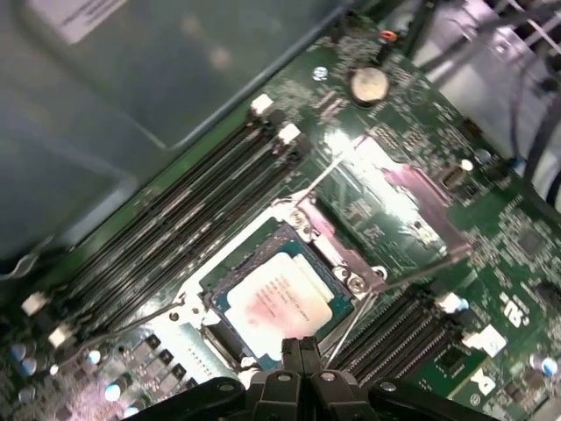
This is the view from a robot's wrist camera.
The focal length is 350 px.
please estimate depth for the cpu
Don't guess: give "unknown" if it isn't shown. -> 17.6 cm
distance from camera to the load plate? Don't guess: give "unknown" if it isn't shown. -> 18.8 cm
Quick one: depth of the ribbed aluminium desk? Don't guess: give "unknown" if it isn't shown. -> unknown
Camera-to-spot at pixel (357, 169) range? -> 19.0 cm
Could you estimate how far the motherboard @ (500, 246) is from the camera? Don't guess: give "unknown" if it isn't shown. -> 18.9 cm
